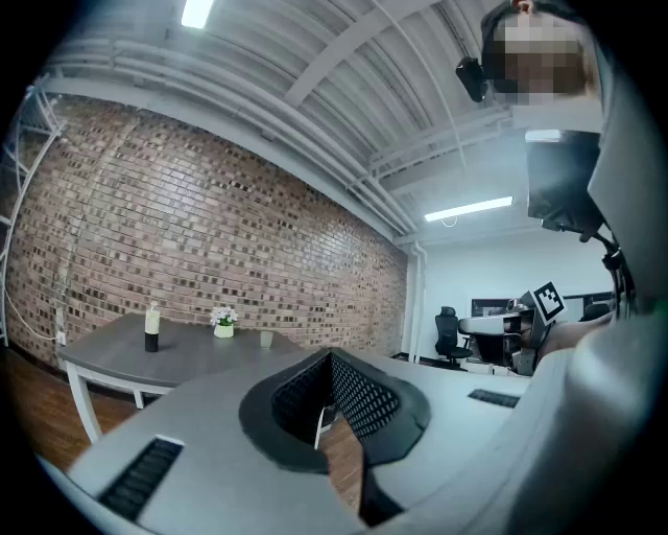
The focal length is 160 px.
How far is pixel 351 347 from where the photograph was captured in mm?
2052

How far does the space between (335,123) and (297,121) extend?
545 millimetres

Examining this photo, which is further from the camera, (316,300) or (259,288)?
(316,300)

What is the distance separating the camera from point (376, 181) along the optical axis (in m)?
1.764

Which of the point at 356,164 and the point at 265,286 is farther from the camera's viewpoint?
the point at 356,164

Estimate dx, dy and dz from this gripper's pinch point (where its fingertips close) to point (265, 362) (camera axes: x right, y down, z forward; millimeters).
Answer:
(-335, 410, 546)

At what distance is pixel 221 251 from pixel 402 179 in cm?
232.2

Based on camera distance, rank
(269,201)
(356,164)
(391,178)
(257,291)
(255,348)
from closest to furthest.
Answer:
(255,348)
(257,291)
(269,201)
(356,164)
(391,178)

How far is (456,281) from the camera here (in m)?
2.630

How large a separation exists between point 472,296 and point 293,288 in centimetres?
314.9

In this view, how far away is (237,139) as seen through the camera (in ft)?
3.751

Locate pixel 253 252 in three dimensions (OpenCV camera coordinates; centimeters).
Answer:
(-69.9, -12.0, 127.9)

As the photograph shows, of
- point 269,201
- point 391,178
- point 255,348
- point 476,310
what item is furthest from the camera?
point 476,310

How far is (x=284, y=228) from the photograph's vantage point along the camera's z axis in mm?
1499

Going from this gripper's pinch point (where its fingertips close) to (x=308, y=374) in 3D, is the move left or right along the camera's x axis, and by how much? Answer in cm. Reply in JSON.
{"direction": "left", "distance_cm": 2.3}

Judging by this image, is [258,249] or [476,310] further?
[476,310]

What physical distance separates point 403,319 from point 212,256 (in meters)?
3.600

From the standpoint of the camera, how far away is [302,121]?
109.5 cm

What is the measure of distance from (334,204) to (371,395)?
213.5 cm

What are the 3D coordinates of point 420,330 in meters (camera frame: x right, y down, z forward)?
(1.722, 1.288, 2.778)

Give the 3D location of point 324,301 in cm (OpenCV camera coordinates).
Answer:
(-10.9, 40.8, 178.3)

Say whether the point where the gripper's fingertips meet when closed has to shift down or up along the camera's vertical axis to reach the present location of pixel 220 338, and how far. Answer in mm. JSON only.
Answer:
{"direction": "down", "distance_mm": 413}

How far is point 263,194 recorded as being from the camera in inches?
53.49

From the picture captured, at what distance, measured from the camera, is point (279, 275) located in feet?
4.715

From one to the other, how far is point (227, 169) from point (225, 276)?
3.099ft

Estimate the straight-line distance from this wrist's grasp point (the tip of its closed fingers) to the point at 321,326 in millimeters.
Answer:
1757

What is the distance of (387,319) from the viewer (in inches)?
109.37
